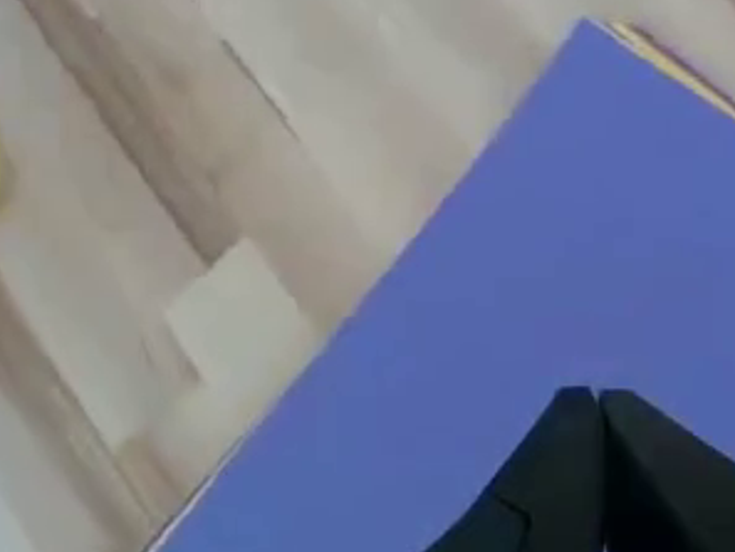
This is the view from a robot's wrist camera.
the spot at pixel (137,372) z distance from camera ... 32 centimetres
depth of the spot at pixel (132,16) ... 35 centimetres
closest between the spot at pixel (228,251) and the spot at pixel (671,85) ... the spot at pixel (671,85)
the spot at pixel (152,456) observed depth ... 31 centimetres
